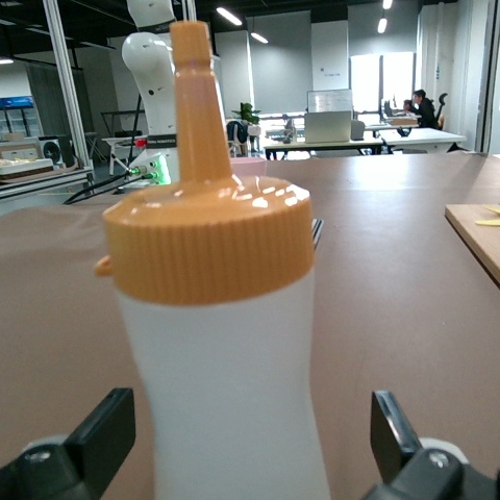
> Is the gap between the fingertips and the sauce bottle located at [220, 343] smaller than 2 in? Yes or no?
No
